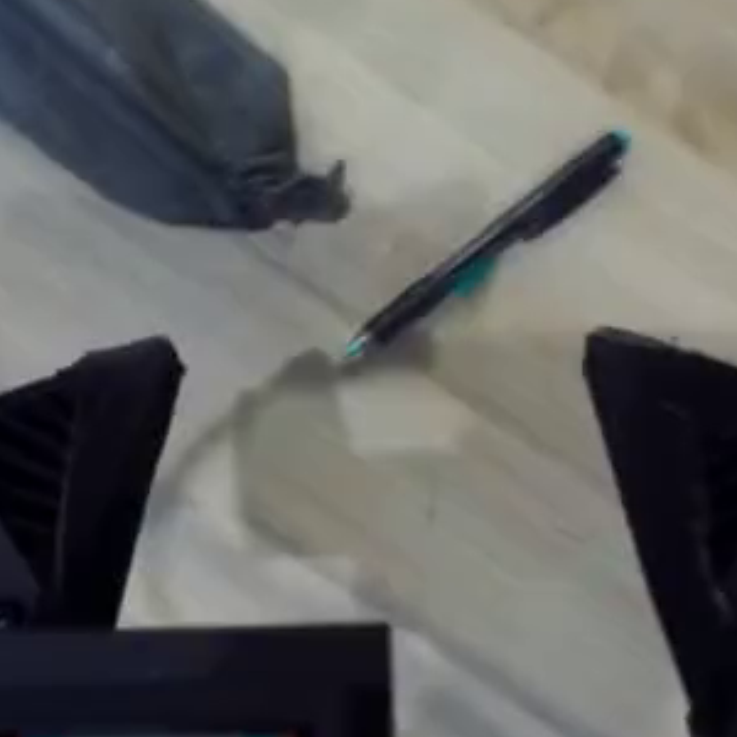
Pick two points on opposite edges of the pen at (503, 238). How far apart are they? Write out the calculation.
Real span: about 14.0 cm
Endpoints: (349, 360), (629, 140)
Apparent span = sqrt((629 - 349)^2 + (360 - 140)^2) = 356 px
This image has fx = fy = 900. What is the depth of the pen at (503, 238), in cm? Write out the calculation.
Distance = focal length * real span / apparent span = 900 * 14.0 / 356 = 35.4 cm
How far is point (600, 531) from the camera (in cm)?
35.5
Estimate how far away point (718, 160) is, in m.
0.36
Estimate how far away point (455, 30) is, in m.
0.36
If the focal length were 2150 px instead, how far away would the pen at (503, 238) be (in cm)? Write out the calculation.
Distance = focal length * real span / apparent span = 2150 * 14.0 / 356 = 84.6 cm
